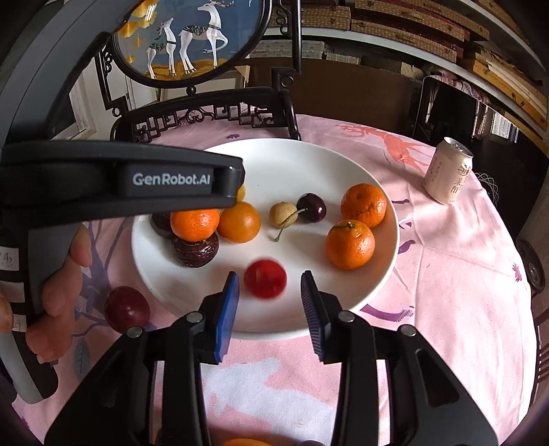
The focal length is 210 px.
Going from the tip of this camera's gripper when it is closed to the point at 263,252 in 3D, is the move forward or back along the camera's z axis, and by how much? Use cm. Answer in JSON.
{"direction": "forward", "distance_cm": 5.6}

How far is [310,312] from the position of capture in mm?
93

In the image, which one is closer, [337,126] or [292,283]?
[292,283]

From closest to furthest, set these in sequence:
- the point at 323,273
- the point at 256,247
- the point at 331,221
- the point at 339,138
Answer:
the point at 323,273, the point at 256,247, the point at 331,221, the point at 339,138

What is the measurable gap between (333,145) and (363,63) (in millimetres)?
920

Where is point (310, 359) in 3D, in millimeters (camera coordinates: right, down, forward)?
(27, 95, 124)

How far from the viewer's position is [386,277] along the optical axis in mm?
132

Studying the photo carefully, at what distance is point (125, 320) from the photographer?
0.379ft

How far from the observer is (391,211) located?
180 millimetres

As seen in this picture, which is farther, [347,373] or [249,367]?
[249,367]

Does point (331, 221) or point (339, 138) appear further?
point (339, 138)

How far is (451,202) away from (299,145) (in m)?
0.25

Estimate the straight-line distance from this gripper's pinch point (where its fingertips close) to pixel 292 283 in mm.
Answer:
39

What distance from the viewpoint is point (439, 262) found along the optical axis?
17.0cm

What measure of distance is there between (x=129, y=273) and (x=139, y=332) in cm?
13.8

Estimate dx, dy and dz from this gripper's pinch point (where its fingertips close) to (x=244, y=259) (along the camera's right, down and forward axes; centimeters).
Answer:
(-2.5, -0.6, 5.1)

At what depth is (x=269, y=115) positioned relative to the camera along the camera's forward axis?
379mm

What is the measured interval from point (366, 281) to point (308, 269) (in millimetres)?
51

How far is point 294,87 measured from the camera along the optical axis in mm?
885

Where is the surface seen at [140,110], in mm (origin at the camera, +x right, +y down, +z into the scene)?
(-266, -230, 322)

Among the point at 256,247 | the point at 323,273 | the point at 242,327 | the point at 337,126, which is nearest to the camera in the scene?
the point at 242,327

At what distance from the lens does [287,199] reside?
0.24 metres

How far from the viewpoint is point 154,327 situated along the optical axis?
138mm

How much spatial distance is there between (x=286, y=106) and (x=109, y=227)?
0.33 m

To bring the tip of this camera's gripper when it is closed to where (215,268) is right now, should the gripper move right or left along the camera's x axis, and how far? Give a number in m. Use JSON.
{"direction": "left", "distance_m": 0.049}

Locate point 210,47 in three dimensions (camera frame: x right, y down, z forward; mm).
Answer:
(-108, -311, 262)

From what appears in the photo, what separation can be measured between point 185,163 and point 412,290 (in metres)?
0.20
